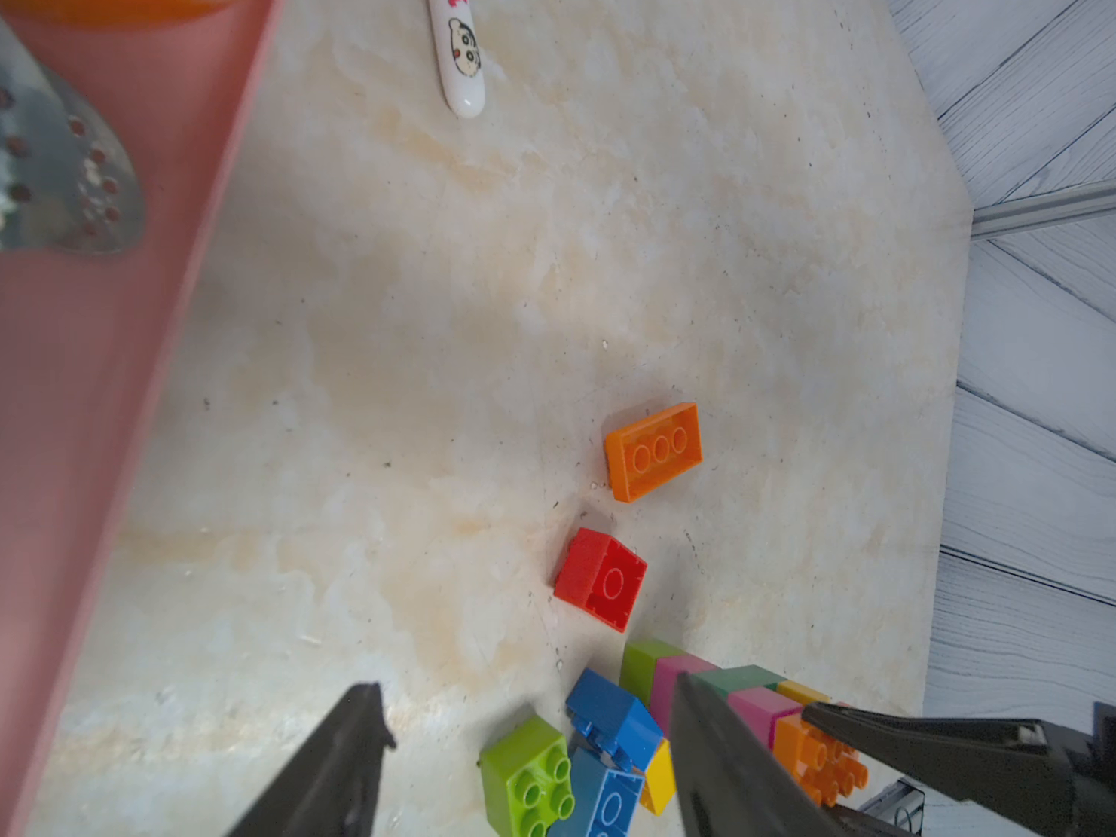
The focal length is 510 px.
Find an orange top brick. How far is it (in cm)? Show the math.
Location: (652, 449)
Endpoints: (642, 420), (668, 481)
Apparent span = sqrt((668 - 642)^2 + (481 - 420)^2) = 66 px
Physical span ≈ 3.3 cm
Depth = focal length * physical span / apparent span = 510 * 3.3 / 66 = 25.5 cm
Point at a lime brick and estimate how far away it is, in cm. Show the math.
Location: (526, 763)
Endpoints: (482, 784), (569, 771)
Apparent span = sqrt((569 - 482)^2 + (784 - 771)^2) = 88 px
Physical span ≈ 3.6 cm
Depth = focal length * physical span / apparent span = 510 * 3.6 / 88 = 20.9 cm
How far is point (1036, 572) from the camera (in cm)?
61.2
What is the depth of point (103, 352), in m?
0.127
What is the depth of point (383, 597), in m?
0.178
